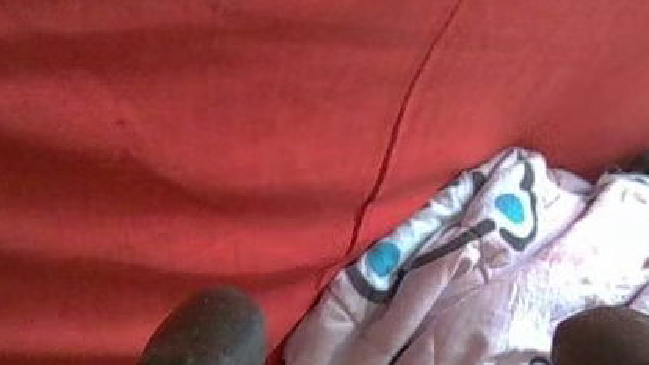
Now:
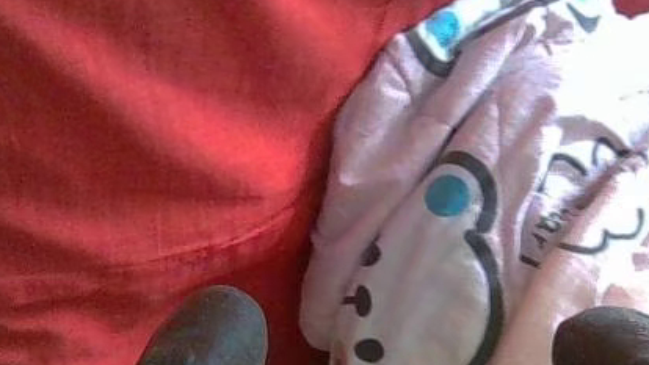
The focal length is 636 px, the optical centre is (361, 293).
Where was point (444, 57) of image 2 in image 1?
[385, 285]
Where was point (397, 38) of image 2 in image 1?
[339, 276]
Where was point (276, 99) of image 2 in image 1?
out of view
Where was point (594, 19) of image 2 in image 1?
[530, 236]
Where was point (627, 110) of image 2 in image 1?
hidden
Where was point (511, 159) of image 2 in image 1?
out of view
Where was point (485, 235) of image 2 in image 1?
out of view
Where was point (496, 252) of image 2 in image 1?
out of view
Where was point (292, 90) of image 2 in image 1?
out of view
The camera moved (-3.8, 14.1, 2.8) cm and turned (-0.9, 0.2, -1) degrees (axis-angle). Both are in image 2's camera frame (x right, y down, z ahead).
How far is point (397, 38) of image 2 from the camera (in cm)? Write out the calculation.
Match in image 1: (339, 276)
Lens distortion: small
Without the rotation = (339, 276) rotated by (0.9, -0.2, 1) degrees = (337, 266)
Parallax in y = 266 - 38 = 228 px
Pixels from centre = 266 - 293 = -27 px
Depth = (focal length × move down - pixels from centre × move ahead) / parallax = (636 × 14.1 - (-27) × 2.8) / 228 = (8967.6 - (-75.6)) / 228 = 9043.2 / 228 = 39.7 cm
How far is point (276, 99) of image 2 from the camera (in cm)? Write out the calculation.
Match in image 1: out of view, so can't triangulate
Estimated depth ≈ 32.4 cm
